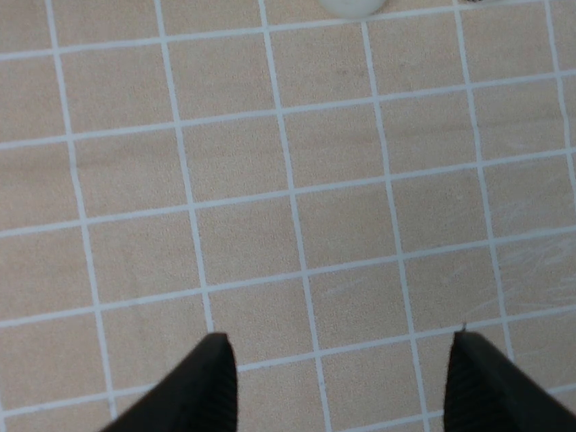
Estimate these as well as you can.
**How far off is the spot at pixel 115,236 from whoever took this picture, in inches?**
11.3

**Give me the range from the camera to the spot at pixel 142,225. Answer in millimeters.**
289

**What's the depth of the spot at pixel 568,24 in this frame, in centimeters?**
30.9

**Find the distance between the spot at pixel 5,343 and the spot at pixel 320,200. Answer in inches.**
6.1

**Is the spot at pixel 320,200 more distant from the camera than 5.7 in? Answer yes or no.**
yes

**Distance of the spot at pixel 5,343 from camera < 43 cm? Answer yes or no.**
yes

